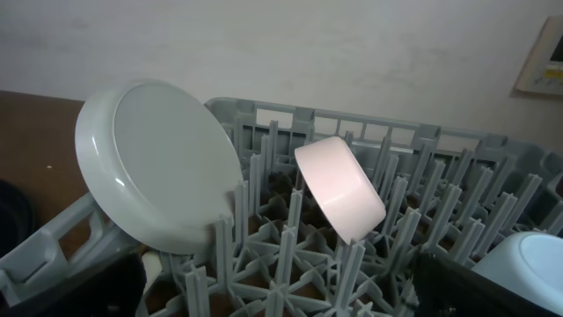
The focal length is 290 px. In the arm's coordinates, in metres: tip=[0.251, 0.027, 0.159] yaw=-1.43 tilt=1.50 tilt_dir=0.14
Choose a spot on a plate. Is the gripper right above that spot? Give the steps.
Plate: at (158, 167)
Going straight down, the gripper lands: below the picture
Gap right in the picture ≈ -0.099 m
Gap up in the picture ≈ 0.138 m
Picture right, in the arm's axes = (cos(yaw), sin(yaw)) = (cos(-1.43), sin(-1.43)) = (0.140, -0.990)
Picture up, in the arm's axes = (-sin(yaw), cos(yaw)) = (0.990, 0.140)
Move = gap right × picture right + gap up × picture up = -0.099 × (0.140, -0.990) + 0.138 × (0.990, 0.140) = (0.123, 0.117) m
Goal = tip + move = (0.251, 0.027) + (0.123, 0.117) = (0.374, 0.144) m
Distance to move = √(0.123² + 0.117²) = 0.170 m
Lined up (within 0.02 m)? 0.170 ≥ 0.02, so no
